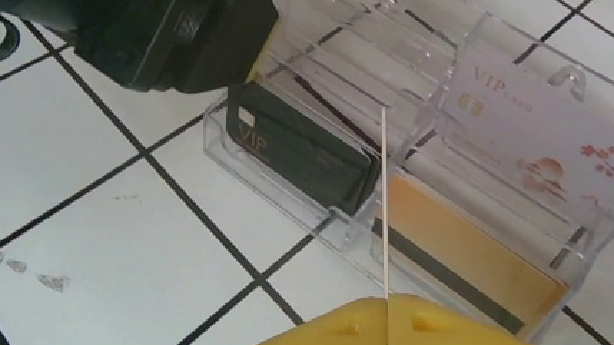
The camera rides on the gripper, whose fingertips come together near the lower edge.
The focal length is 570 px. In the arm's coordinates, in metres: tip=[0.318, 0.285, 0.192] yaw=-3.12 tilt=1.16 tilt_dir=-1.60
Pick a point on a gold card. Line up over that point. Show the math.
Gold card: at (477, 265)
Where the gripper would land: below the image
Gap right in the image ≈ 0.063 m
Gap up in the image ≈ 0.086 m
Image right, in the arm's axes = (cos(yaw), sin(yaw)) = (cos(-3.12), sin(-3.12)) = (-1.000, -0.022)
Image up, in the arm's axes = (-sin(yaw), cos(yaw)) = (0.022, -1.000)
Move = gap right · image right + gap up · image up = 0.063 · (-1.000, -0.022) + 0.086 · (0.022, -1.000) = (-0.061, -0.087) m
New position = tip + move = (0.318, 0.285) + (-0.061, -0.087) = (0.257, 0.198) m
Distance to move = √((-0.061)² + (-0.087)²) = 0.106 m
Lined up before moving (within 0.02 m)? 0.106 ≥ 0.02, so no
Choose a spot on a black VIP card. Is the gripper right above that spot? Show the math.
Black VIP card: at (298, 146)
Where the gripper would land: below the image
Gap right in the image ≈ -0.026 m
Gap up in the image ≈ 0.134 m
Image right, in the arm's axes = (cos(yaw), sin(yaw)) = (cos(-3.12), sin(-3.12)) = (-1.000, -0.022)
Image up, in the arm's axes = (-sin(yaw), cos(yaw)) = (0.022, -1.000)
Move = gap right · image right + gap up · image up = -0.026 · (-1.000, -0.022) + 0.134 · (0.022, -1.000) = (0.029, -0.133) m
New position = tip + move = (0.318, 0.285) + (0.029, -0.133) = (0.347, 0.152) m
Distance to move = √(0.029² + (-0.133)²) = 0.136 m
Lined up (within 0.02 m)? 0.136 ≥ 0.02, so no
